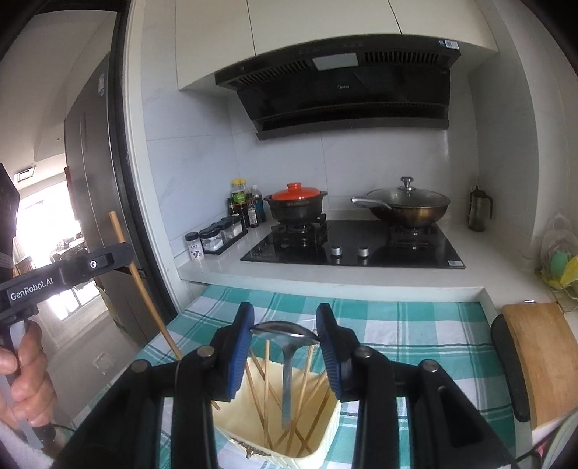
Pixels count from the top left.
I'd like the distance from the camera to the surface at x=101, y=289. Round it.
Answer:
About 1.33 m.
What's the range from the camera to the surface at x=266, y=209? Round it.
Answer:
About 1.23 m.
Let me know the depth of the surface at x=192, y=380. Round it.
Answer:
About 0.06 m.
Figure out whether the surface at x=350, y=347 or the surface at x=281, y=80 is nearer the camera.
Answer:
The surface at x=350, y=347.
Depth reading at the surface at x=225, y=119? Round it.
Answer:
About 1.07 m.
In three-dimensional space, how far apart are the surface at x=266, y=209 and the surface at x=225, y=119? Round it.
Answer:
About 0.55 m.
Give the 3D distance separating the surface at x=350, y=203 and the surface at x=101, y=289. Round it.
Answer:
About 1.93 m.
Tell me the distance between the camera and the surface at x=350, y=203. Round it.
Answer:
About 1.08 m.
